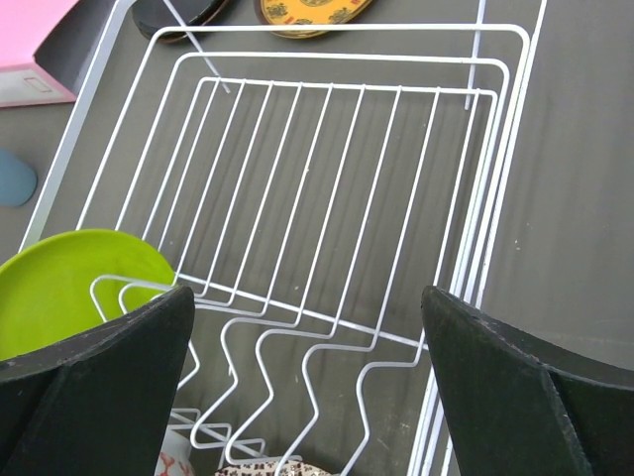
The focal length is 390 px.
The approach depth from the fingertips to the yellow patterned plate at (282, 15) is about 0.369 metres.
Measured at the fingertips, my distance to the lime green plate at (47, 306) is 0.222 metres.
To center on the yellow patterned plate at (282, 15), the arm must translate left.
